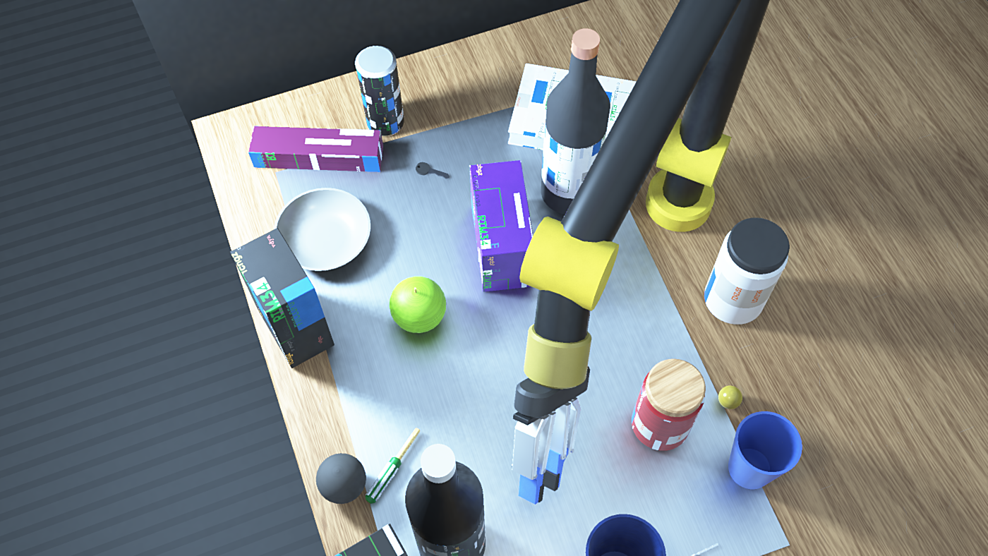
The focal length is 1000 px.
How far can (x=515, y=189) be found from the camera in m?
1.241

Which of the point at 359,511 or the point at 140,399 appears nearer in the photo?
the point at 359,511

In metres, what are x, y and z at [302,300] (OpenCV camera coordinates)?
(-0.214, 0.025, 1.115)

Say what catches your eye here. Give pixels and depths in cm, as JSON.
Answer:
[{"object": "key", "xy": [428, 170], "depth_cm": 136.5}, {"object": "box", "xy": [316, 149], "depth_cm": 134.2}]

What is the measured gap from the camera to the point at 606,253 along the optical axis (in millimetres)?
898

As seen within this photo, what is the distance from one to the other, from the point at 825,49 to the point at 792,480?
66.6cm

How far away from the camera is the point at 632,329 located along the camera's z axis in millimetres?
1254

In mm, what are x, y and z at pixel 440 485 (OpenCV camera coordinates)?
(-47, 182, 878)

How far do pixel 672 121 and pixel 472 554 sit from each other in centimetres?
49.4

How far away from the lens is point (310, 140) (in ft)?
4.427

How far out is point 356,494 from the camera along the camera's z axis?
1122 millimetres

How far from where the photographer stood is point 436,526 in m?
0.937

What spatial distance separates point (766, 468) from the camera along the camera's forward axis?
1164 millimetres

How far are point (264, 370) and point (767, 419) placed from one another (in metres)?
1.173

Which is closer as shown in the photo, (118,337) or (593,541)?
(593,541)

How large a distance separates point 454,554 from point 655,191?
555mm

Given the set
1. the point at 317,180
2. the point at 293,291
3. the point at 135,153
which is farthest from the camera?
the point at 135,153

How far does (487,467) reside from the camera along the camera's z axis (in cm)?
117.0
